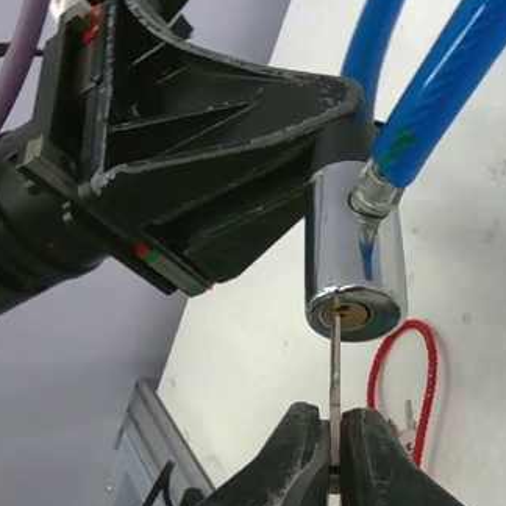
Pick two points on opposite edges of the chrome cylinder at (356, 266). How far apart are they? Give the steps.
True size ~ 4.7 cm
Edge pixels: (356, 161), (356, 341)
Size in pixels = 341 - 161 = 180 px
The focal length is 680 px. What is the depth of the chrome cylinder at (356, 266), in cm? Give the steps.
Depth = focal length * true size / size in pixels = 680 * 4.7 / 180 = 17.8 cm
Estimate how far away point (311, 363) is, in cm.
50.1
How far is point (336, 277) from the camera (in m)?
0.16
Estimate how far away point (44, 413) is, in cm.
71.4
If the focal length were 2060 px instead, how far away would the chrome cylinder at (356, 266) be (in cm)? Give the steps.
Depth = focal length * true size / size in pixels = 2060 * 4.7 / 180 = 53.8 cm
